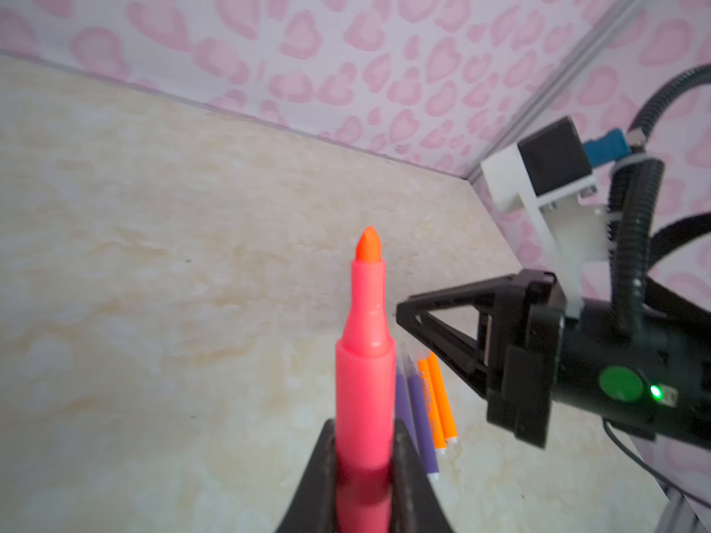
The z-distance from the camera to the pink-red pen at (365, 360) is 0.071 m.
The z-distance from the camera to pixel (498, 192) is 0.166 m.
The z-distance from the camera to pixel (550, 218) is 0.159 m.
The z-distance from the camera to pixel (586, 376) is 0.143 m.
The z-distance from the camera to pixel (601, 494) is 0.422 m.
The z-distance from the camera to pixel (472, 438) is 0.363 m.
